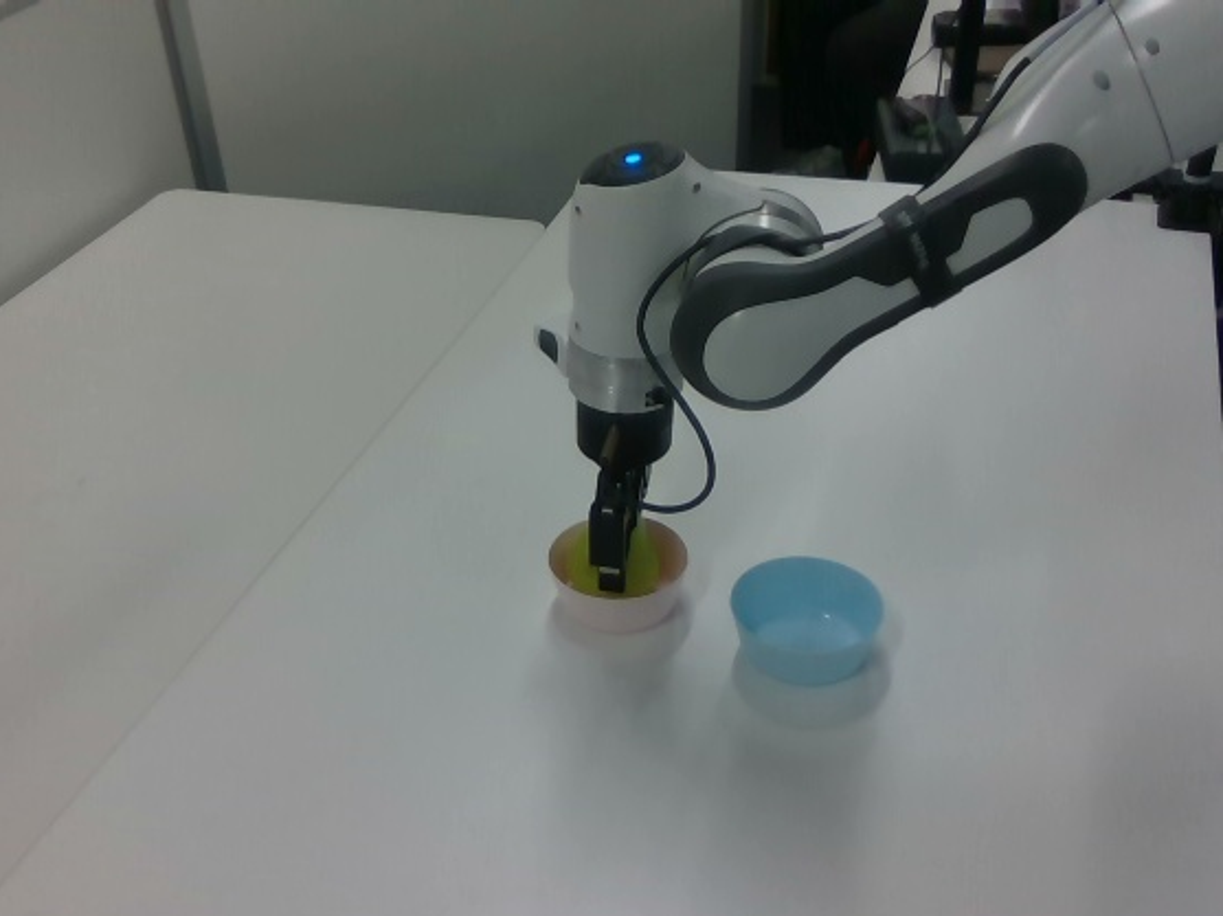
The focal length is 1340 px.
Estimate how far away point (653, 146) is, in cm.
89.8
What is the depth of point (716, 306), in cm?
82.5
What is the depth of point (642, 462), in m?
1.005
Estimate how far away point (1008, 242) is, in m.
0.792
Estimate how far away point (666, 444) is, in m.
1.012
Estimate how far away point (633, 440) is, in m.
0.990
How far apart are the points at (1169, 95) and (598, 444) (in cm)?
43.3
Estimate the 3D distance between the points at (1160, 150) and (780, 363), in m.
0.251
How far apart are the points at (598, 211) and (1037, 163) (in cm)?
27.0
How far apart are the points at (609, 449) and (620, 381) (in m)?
0.066
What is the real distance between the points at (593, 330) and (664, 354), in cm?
5.3
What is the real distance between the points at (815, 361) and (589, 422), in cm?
21.2
